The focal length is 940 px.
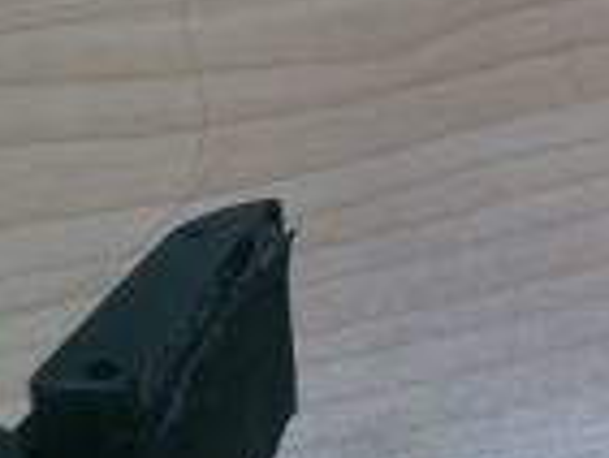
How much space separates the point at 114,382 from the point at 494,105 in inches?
4.74

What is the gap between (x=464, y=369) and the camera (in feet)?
0.504

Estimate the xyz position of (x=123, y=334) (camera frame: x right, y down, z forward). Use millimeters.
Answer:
(-14, 8, 78)

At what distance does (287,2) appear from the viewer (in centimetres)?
19.6

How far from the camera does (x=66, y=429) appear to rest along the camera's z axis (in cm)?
7.2

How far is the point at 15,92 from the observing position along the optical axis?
197 millimetres

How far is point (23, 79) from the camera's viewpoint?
0.198 metres

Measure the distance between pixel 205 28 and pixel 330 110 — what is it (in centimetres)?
3.4

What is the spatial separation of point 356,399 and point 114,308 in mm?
79

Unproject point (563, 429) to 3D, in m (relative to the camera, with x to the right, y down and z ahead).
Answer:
(0.041, 0.032, 0.145)

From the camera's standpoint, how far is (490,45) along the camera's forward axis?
182 millimetres

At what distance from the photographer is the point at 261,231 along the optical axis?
98mm

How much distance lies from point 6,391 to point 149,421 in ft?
0.338

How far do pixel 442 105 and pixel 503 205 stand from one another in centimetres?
2.5

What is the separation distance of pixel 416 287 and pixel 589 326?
30 millimetres

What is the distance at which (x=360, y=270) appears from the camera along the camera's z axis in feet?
0.543

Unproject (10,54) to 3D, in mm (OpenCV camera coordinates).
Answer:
(-57, -35, 201)

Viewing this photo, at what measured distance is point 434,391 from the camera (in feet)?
0.502
